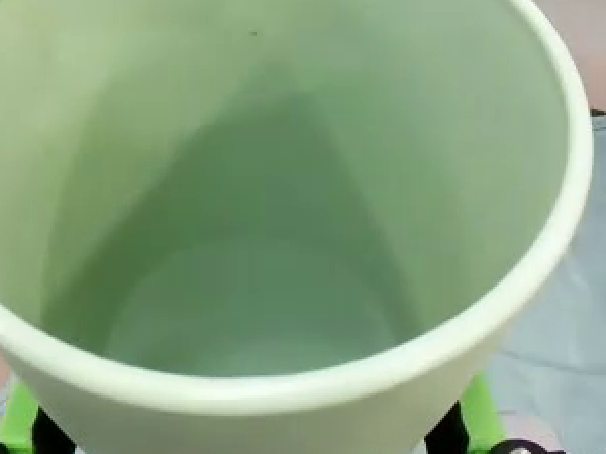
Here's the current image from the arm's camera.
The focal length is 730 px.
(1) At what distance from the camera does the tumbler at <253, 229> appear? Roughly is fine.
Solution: around 15 cm
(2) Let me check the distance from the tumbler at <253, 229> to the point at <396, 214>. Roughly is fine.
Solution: around 3 cm
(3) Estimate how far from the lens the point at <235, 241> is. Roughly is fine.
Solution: around 15 cm
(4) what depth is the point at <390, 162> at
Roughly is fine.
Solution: around 13 cm
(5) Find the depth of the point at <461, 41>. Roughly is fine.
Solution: around 10 cm
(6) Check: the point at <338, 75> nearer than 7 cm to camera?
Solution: no
